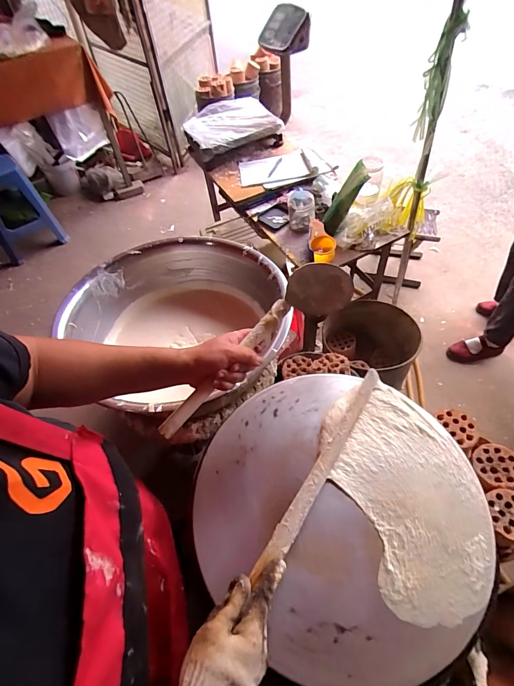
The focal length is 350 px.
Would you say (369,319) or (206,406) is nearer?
(206,406)

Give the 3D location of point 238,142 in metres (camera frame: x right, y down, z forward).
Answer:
(-0.078, -0.822, 1.441)

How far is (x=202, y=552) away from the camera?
0.453 metres

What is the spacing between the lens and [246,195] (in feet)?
4.321

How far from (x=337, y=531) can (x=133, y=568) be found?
10.22 inches

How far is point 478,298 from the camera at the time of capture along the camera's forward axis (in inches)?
69.86

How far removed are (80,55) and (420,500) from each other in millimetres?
2829

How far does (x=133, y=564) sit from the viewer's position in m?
0.314

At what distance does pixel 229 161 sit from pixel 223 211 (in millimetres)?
449

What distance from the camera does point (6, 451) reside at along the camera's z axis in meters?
0.256

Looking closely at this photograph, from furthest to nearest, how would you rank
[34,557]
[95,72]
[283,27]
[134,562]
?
[95,72], [283,27], [134,562], [34,557]

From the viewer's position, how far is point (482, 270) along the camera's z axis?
6.298ft

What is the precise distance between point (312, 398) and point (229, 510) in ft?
0.680

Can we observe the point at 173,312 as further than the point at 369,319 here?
No

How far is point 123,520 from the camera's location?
0.321 metres

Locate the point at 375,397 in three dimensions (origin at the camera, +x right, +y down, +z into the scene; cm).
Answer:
(18.5, 8.6, 55.1)

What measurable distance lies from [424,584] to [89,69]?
282.7 cm

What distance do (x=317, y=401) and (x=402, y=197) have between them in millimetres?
856

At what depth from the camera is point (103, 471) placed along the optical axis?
33.1 centimetres

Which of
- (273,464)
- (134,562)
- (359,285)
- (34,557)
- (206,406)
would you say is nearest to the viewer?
(34,557)

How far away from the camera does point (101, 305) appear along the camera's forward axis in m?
0.961

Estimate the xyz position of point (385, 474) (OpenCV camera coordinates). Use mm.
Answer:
(177, 181, 486)

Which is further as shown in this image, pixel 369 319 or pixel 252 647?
pixel 369 319
